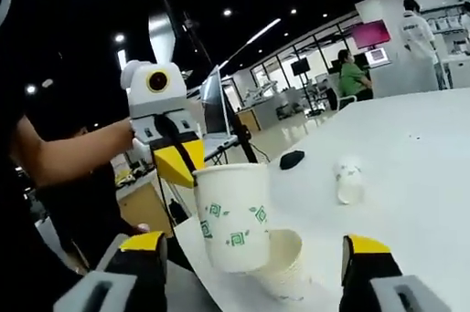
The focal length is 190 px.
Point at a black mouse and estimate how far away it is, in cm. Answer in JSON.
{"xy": [290, 160], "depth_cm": 63.0}
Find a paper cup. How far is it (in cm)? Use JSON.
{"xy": [232, 201], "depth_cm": 13.2}
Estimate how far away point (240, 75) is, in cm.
563.8
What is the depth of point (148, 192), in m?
1.602
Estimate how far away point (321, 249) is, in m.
0.267
